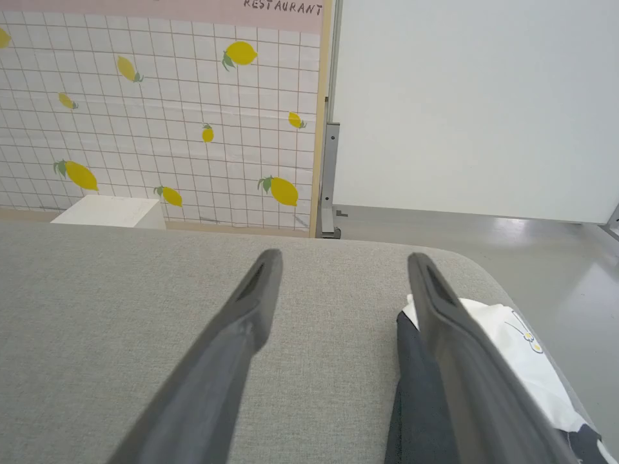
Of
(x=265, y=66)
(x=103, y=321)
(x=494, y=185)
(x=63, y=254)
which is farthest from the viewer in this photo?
(x=494, y=185)

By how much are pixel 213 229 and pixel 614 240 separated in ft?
5.179

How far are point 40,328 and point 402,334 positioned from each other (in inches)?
13.63

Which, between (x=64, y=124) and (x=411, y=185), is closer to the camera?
(x=64, y=124)

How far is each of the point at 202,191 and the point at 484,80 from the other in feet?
2.946

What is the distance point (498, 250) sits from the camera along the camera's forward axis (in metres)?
1.130

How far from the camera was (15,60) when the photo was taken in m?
0.806

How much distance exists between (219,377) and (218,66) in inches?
34.09

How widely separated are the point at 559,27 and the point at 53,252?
1.230m

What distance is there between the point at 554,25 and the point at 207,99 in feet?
3.142

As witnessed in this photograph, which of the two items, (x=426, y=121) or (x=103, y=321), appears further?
(x=426, y=121)

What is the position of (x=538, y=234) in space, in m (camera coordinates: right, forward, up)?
(0.935, 1.222, -0.013)

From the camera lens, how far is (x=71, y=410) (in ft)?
0.830

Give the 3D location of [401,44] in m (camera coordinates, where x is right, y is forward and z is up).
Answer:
(0.255, 0.854, 0.518)

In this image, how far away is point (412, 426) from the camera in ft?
0.730

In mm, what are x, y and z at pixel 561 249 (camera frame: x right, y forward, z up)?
(973, 1144, -67)

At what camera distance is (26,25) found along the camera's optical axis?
2.493 ft

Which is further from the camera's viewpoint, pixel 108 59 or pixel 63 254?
pixel 108 59

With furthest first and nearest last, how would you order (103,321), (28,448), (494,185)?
(494,185), (103,321), (28,448)

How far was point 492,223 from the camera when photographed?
1.286 meters

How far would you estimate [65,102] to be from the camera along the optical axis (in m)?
0.859

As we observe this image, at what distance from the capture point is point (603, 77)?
85.5 centimetres

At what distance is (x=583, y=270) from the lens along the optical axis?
3.379ft
